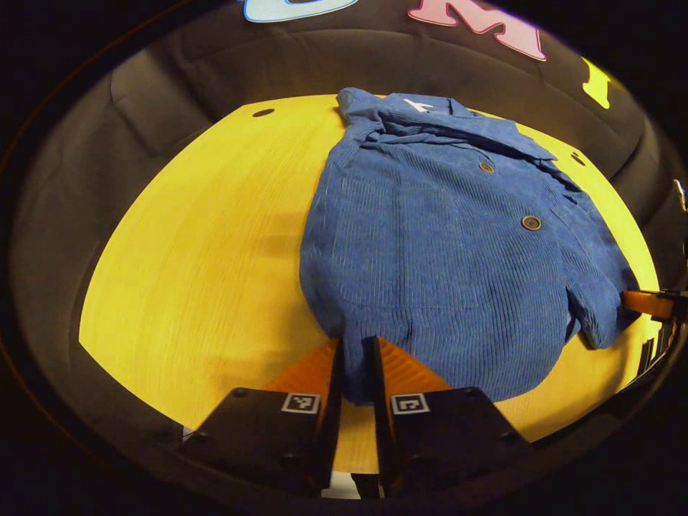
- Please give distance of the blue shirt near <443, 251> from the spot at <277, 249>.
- about 14.5 cm
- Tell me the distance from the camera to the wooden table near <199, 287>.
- about 18.6 cm
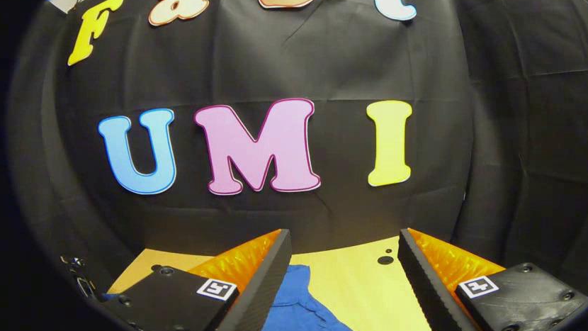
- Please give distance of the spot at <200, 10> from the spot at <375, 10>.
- about 61.6 cm
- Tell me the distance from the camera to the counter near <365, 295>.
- about 52.1 cm
